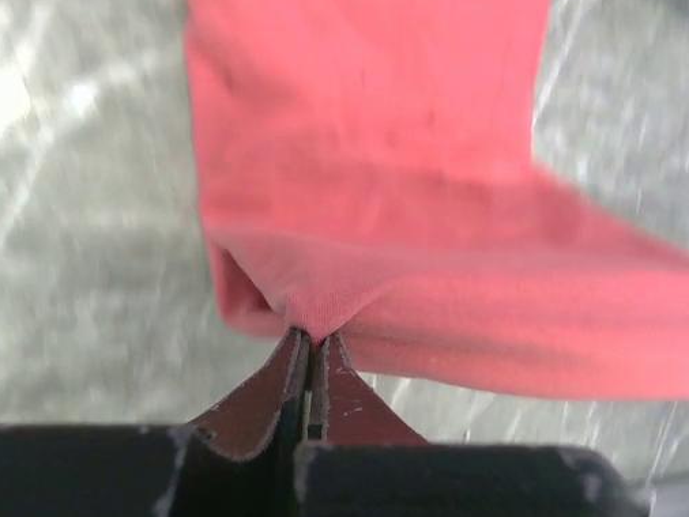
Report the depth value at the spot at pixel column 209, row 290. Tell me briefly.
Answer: Roughly 0.291 m from the viewpoint.
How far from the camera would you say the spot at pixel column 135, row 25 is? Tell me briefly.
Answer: Estimated at 0.257 m.
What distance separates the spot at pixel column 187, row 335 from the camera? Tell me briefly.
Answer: Close to 0.288 m.
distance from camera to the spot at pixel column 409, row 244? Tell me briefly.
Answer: Looks like 0.333 m.
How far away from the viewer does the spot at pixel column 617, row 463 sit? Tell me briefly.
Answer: Estimated at 0.518 m.
